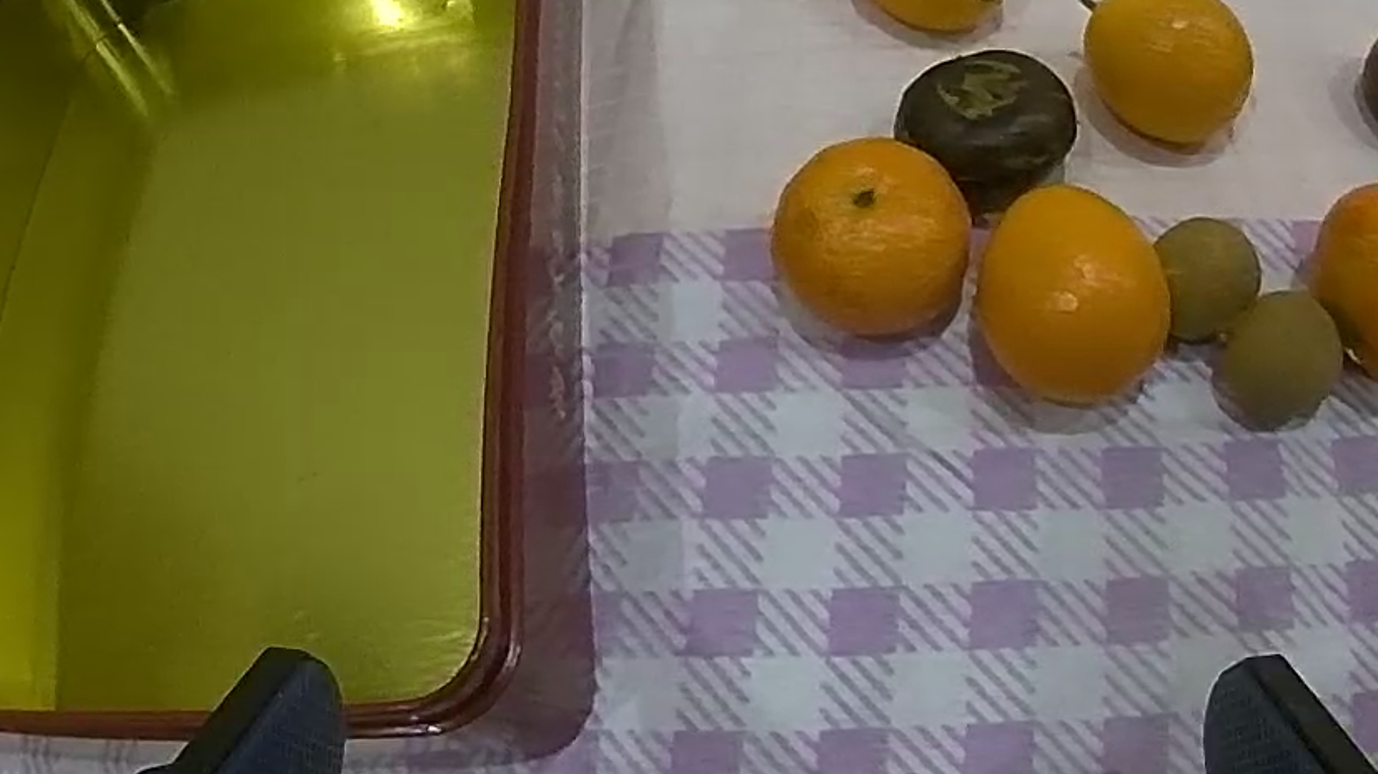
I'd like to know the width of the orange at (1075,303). 38 millimeters
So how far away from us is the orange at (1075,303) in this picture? 174 millimeters
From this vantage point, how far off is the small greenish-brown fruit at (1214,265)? 186 millimeters
